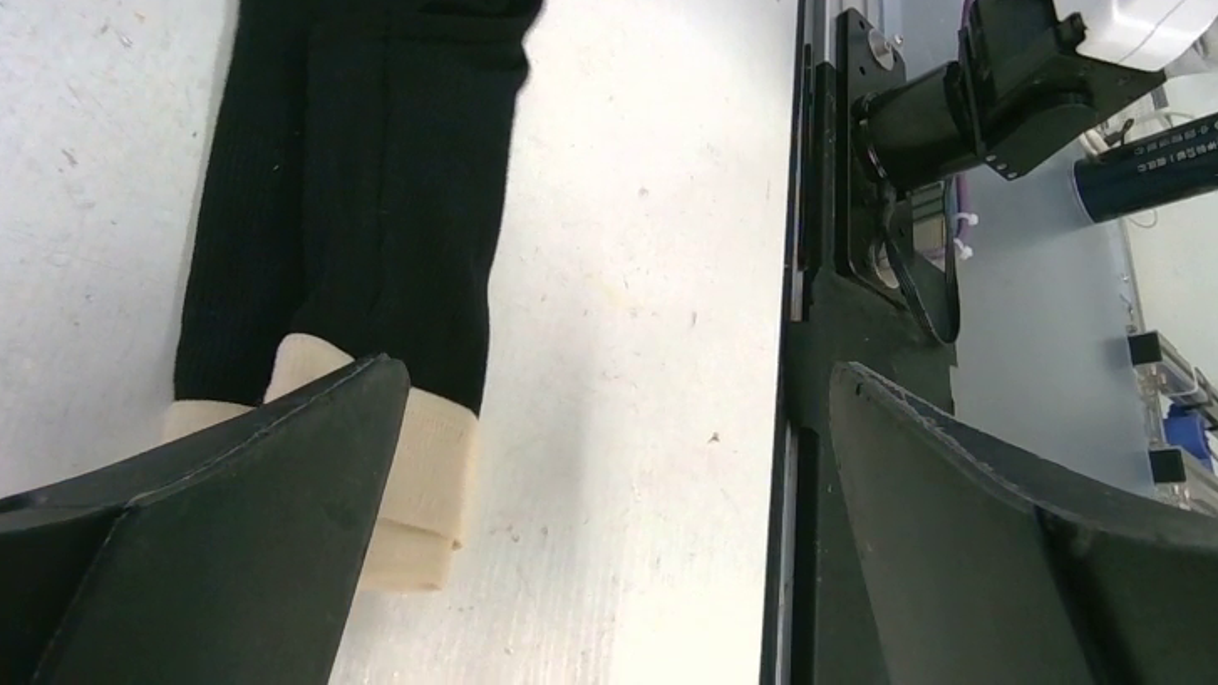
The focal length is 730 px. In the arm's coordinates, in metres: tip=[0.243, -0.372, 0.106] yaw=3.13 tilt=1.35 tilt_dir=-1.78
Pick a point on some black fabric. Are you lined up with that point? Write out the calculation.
Black fabric: pixel (357, 164)
Spot straight below the gripper: (445, 428)
Gap right in the picture ≈ -0.034 m
Gap up in the picture ≈ 0.076 m
Picture right, in the arm's axes = (cos(yaw), sin(yaw)) = (cos(3.13), sin(3.13)) = (-1.000, 0.012)
Picture up, in the arm's axes = (-sin(yaw), cos(yaw)) = (-0.012, -1.000)
Move = gap right × picture right + gap up × picture up = -0.034 × (-1.000, 0.012) + 0.076 × (-0.012, -1.000) = (0.033, -0.076) m
Target = tip + move = (0.243, -0.372) + (0.033, -0.076) = (0.276, -0.448) m
Distance to move = √(0.033² + (-0.076)²) = 0.083 m
Lined up (within 0.02 m)? 0.083 ≥ 0.02, so no
